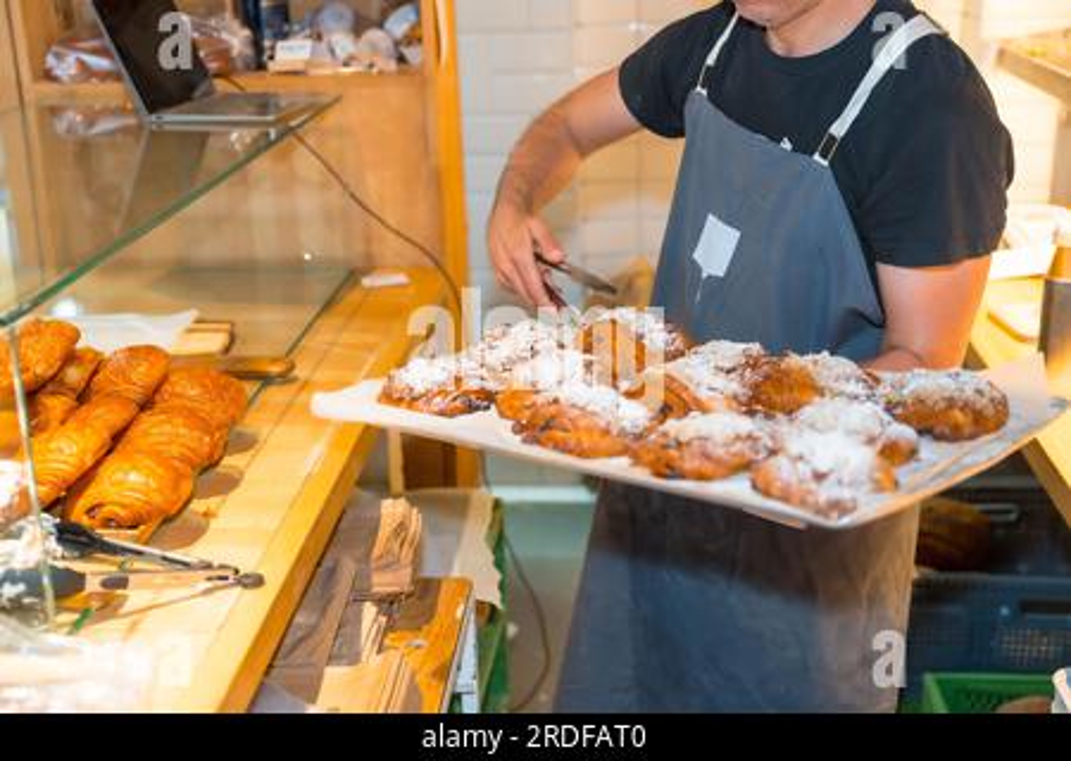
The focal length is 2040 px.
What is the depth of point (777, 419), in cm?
211.4
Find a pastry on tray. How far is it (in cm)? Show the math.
Pixel: (822, 472)
Edges: (753, 467), (896, 476)
Apparent size = sqrt((896 - 753)^2 + (476 - 467)^2) = 143 px
Real size: about 13.8 cm
Distance = focal length * real size / apparent size = 2040 * 13.8 / 143 = 196.9 cm
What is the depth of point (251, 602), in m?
2.135
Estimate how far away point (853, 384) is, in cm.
215.8
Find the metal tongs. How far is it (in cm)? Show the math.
Pixel: (139, 579)
Edges: (55, 567), (262, 581)
Apparent size = sqrt((262 - 55)^2 + (581 - 567)^2) = 207 px
Real size: about 21.9 cm
Distance = focal length * real size / apparent size = 2040 * 21.9 / 207 = 215.8 cm
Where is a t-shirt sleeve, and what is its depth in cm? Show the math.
Pixel: (941, 179)
Edges: (910, 265), (979, 74)
Apparent size = sqrt((979 - 910)^2 + (265 - 74)^2) = 203 px
Real size: about 22.3 cm
Distance = focal length * real size / apparent size = 2040 * 22.3 / 203 = 224.1 cm
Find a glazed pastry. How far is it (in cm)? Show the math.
Pixel: (703, 445)
Edges: (634, 455), (767, 438)
Apparent size = sqrt((767 - 634)^2 + (455 - 438)^2) = 134 px
Real size: about 13.4 cm
Distance = focal length * real size / apparent size = 2040 * 13.4 / 134 = 204.0 cm
